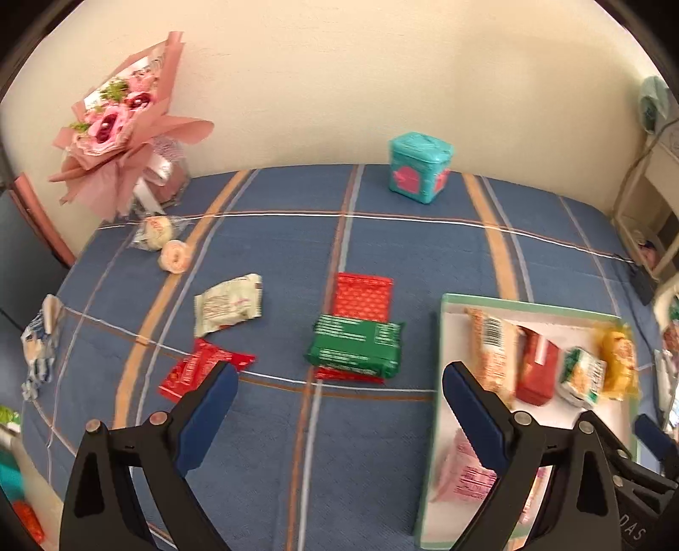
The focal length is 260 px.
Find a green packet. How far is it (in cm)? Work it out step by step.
Pixel: (364, 347)
Opposite edges: (313, 341), (400, 351)
Span in the image = √((400 - 313)² + (351 - 341)²) = 88 px
Actual span ≈ 7.2 cm
Distance from the camera = focal length · actual span / span in the image = 260 · 7.2 / 88 = 21.3 cm
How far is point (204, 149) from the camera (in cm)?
46.3
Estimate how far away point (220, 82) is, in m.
0.348
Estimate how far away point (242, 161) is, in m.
0.486
